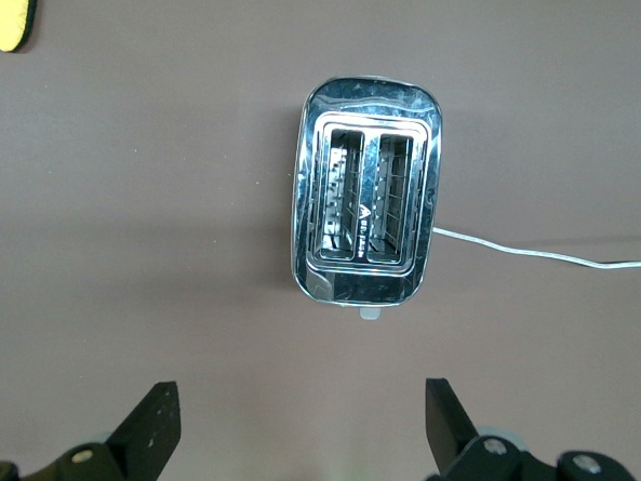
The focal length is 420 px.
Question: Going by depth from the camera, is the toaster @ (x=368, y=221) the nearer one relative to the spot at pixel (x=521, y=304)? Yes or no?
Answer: Yes

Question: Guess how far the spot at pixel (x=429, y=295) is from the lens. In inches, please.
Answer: 26.0 inches

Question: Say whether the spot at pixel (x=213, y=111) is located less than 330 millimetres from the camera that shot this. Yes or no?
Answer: No

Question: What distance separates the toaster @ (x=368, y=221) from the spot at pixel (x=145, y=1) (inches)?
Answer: 17.6 inches

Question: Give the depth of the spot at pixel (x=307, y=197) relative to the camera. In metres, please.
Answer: 0.447 metres

